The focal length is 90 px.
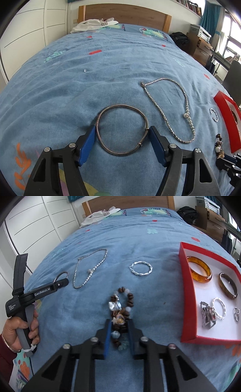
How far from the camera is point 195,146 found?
98mm

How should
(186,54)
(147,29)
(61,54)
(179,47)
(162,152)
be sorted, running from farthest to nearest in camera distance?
(179,47)
(147,29)
(186,54)
(61,54)
(162,152)

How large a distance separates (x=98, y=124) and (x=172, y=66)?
0.949ft

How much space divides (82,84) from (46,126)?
9.5 centimetres

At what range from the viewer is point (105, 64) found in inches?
8.13

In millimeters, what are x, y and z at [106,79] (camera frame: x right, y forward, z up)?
(-29, 168, 44)

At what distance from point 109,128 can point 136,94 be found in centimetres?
7.2

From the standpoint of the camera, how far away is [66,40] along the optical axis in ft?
1.484

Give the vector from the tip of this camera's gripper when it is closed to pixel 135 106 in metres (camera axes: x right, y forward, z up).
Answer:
(0.019, 0.005, 0.029)

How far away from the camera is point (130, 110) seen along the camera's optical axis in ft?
0.431

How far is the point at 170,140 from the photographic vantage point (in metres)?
0.106

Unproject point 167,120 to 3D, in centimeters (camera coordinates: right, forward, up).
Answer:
(6.8, 12.5, -2.6)

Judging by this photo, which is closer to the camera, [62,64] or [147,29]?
[62,64]

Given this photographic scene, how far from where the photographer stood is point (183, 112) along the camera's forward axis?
0.137m

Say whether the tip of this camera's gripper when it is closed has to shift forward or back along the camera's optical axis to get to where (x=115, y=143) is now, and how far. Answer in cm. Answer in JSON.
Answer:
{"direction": "back", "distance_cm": 3.0}

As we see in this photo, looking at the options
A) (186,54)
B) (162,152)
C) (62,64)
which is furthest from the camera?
(186,54)

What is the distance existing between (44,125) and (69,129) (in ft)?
0.136

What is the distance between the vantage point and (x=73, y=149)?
6.6 cm

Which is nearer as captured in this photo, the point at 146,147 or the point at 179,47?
the point at 146,147

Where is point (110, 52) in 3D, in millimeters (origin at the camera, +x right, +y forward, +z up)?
(-39, 267, 164)

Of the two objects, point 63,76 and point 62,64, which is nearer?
point 63,76

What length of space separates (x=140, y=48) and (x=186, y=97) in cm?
29.6

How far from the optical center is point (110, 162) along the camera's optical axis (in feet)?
0.282

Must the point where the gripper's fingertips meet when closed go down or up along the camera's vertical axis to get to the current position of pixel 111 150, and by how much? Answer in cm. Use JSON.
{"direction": "down", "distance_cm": 1.9}

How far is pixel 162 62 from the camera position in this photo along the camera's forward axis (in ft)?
0.874

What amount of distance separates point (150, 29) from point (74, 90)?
1305 millimetres

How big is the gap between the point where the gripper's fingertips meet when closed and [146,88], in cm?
8.1
